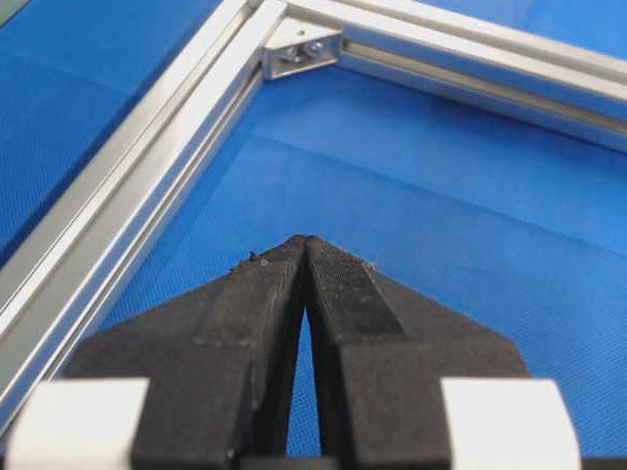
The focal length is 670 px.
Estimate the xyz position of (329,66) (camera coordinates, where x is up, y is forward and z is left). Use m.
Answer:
(0.083, 0.331, -0.008)

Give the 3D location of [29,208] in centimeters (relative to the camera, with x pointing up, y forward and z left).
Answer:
(1.1, 26.7, 11.4)

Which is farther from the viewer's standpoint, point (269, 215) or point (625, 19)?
point (625, 19)

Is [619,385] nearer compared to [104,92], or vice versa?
[619,385]

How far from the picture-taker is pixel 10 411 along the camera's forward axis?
0.666 feet

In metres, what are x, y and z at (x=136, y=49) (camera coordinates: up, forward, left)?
(0.092, 0.330, 0.088)

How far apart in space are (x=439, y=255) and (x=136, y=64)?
173 millimetres

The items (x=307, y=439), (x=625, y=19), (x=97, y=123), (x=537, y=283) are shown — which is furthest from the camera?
(x=625, y=19)

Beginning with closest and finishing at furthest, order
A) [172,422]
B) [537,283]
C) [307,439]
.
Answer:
[172,422] < [307,439] < [537,283]

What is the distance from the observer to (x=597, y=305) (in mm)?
257

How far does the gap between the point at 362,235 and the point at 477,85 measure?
0.098 meters

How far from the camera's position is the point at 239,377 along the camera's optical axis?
0.070 meters

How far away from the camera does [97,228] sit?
0.786 feet

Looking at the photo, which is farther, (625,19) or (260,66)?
(625,19)

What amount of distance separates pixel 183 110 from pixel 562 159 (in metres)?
0.167

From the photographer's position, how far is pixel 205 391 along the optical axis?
0.222 ft

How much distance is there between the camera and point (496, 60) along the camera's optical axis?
29.8 centimetres

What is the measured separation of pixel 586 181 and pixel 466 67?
7.3cm

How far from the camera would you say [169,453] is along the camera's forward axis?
2.39 inches

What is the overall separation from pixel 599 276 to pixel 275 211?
0.425 feet

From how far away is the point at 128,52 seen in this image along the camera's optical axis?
32.9cm

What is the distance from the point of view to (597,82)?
0.293 m

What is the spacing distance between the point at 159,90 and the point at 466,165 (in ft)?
0.447
